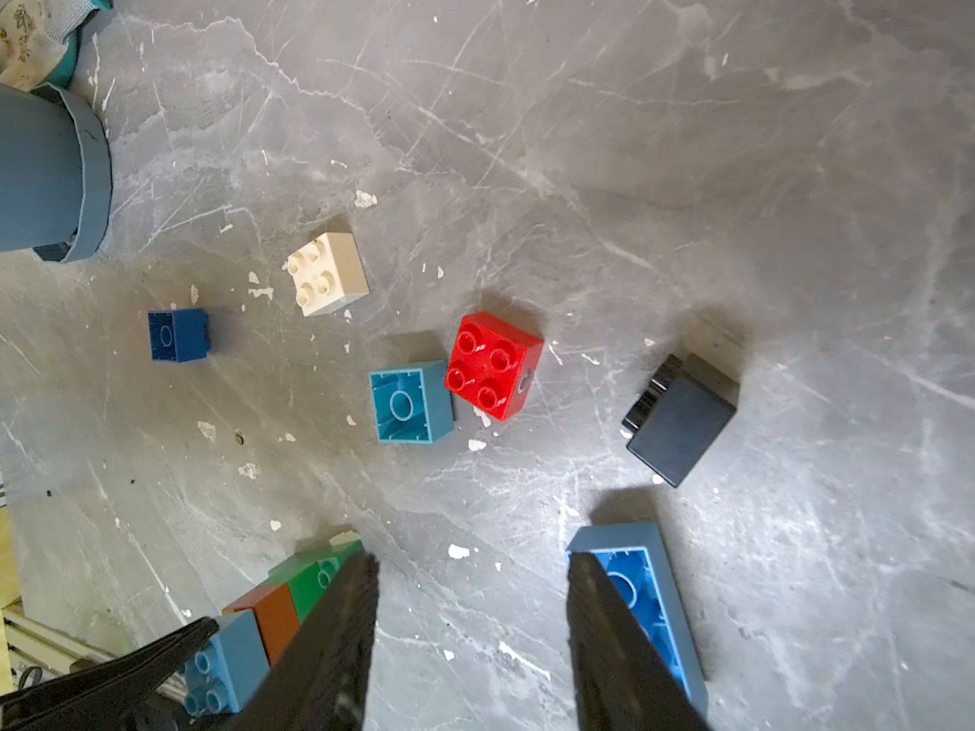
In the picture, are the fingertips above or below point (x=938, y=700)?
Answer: Above.
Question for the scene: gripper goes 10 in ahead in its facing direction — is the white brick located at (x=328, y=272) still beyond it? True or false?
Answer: False.
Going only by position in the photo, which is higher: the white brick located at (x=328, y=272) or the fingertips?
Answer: The white brick located at (x=328, y=272).
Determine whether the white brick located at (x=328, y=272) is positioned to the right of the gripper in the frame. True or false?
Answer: False.
